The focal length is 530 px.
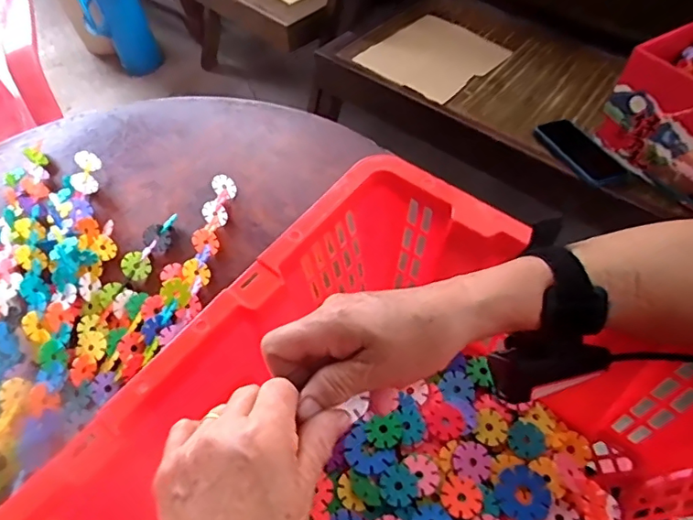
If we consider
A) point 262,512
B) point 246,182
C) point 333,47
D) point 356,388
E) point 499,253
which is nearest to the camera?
point 262,512

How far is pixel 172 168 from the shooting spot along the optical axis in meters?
0.655

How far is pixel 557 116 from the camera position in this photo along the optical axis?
1058 mm

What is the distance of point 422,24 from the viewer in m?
1.163

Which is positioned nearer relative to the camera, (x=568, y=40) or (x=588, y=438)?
(x=588, y=438)

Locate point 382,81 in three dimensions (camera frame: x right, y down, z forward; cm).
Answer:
(6.9, -35.3, 103.9)

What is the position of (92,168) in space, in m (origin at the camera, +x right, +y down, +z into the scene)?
(-0.318, -0.114, 0.646)

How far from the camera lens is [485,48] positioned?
3.670 ft

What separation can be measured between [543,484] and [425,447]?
0.097 metres

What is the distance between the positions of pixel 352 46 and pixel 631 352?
0.905 meters

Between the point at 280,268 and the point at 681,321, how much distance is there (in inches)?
10.26

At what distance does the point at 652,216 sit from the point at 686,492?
553mm

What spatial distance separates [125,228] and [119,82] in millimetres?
1135

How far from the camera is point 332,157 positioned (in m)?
0.662

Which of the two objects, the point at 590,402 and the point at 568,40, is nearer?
the point at 590,402

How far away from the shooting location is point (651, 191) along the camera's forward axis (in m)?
0.847

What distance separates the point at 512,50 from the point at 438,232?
0.814m

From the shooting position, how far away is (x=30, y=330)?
491 mm

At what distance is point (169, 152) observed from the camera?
0.675 metres

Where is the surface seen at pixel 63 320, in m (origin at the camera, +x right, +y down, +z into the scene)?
(-0.277, 0.059, 0.505)

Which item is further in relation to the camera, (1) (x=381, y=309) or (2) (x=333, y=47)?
(2) (x=333, y=47)

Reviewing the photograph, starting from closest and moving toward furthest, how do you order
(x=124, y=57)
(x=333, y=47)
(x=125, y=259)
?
(x=125, y=259)
(x=333, y=47)
(x=124, y=57)

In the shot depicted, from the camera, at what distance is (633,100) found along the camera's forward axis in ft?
2.751
